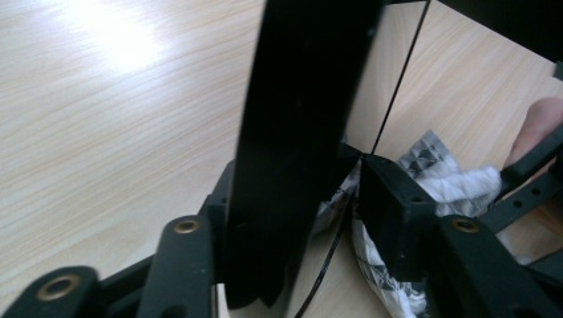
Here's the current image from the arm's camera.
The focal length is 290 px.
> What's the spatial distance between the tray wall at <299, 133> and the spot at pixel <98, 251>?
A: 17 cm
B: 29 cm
A
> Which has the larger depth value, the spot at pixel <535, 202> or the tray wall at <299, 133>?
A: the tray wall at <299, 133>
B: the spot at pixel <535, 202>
B
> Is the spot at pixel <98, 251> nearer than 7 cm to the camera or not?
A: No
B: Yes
A
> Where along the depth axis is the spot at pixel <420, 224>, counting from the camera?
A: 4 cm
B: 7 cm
B
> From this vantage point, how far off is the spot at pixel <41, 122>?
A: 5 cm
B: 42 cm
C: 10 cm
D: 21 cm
D
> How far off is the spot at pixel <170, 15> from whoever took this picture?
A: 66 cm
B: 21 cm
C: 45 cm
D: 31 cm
D
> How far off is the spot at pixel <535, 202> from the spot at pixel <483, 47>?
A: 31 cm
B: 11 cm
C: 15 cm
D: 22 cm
A
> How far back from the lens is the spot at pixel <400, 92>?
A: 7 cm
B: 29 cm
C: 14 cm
B
